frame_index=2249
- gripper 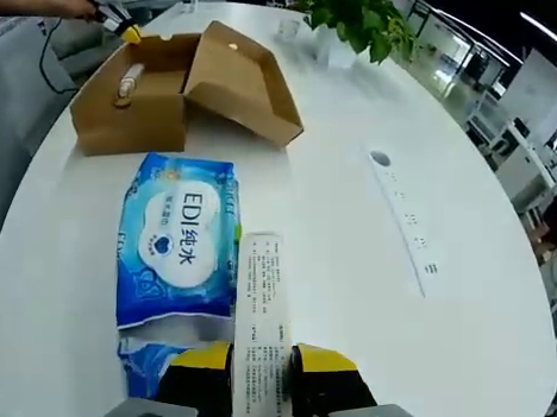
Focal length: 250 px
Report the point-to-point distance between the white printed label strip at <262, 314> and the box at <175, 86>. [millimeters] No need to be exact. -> 454 mm
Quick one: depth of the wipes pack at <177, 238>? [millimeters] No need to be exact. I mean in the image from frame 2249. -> 213 mm
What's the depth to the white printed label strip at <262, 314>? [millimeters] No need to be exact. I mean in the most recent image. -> 116 mm
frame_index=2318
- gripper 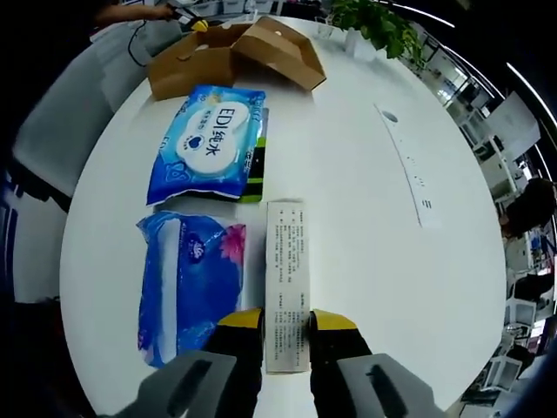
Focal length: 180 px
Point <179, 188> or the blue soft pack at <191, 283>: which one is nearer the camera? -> the blue soft pack at <191, 283>
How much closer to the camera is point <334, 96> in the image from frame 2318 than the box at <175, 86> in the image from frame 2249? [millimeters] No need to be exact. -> 124 mm
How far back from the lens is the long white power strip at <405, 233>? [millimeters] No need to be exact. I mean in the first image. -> 335 mm
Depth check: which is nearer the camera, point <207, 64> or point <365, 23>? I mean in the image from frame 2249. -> point <207, 64>
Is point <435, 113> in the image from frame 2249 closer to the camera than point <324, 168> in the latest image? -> no
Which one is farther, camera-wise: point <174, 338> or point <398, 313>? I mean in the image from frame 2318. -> point <398, 313>
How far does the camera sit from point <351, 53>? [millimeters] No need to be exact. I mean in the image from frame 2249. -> 638 mm
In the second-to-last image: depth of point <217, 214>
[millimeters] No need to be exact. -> 236 mm
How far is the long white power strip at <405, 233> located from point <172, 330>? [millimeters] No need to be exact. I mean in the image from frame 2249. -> 323 mm
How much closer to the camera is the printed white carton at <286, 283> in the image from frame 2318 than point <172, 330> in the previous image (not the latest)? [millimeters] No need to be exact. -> 82 mm
